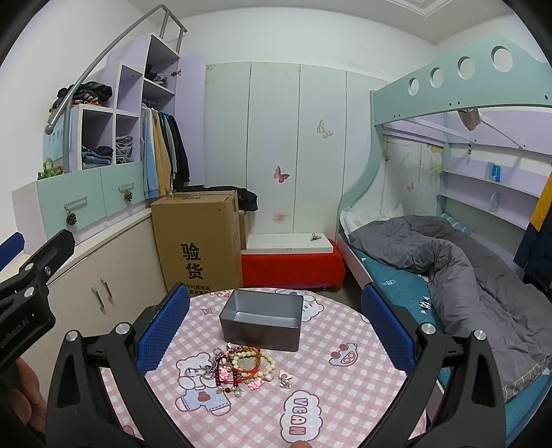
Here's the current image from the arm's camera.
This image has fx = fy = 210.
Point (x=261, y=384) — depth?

27.0 centimeters

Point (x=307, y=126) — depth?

154.0 centimeters

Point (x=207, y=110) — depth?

146.9 centimeters

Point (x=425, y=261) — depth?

97.0 centimeters

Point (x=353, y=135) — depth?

155.7 centimeters

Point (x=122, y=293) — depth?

74.5 centimeters

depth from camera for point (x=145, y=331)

6.5 centimeters

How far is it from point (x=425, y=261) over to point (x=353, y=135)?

112.5 centimeters

